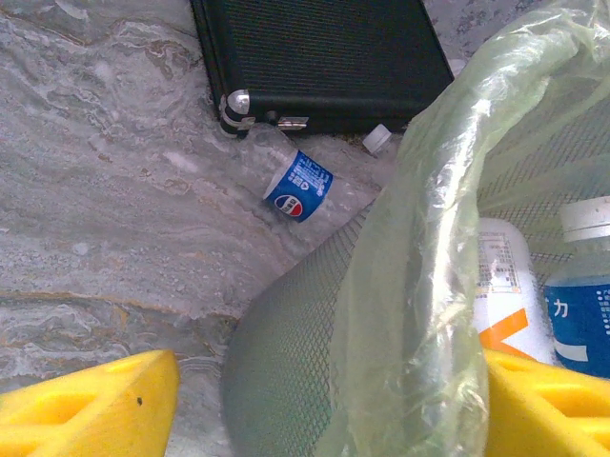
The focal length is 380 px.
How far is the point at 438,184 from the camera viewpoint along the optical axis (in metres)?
0.076

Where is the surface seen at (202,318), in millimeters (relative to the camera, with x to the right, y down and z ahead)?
(-90, 75, 314)

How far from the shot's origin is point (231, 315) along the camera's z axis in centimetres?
32.4

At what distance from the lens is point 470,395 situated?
0.204ft

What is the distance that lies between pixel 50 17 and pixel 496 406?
1.469ft

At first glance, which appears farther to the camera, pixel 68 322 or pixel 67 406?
pixel 68 322

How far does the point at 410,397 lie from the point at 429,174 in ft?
0.142

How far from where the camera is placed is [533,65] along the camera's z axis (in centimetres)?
10.0

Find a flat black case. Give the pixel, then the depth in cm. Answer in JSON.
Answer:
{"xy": [324, 57], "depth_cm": 38.2}

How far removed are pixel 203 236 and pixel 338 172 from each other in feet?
0.558

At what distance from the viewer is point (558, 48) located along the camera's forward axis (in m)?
0.110

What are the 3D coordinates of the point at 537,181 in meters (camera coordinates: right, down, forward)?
(0.122, -0.026, 0.198)

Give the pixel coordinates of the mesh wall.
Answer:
(286, 362)

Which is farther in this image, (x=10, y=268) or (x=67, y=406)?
(x=10, y=268)

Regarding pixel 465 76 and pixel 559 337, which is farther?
pixel 559 337

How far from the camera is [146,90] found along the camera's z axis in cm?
35.7

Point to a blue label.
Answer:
[581, 319]

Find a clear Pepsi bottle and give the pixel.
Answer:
(300, 186)

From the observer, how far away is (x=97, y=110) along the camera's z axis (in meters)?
0.332

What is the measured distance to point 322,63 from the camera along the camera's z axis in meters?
0.378

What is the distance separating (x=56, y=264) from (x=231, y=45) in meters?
0.236
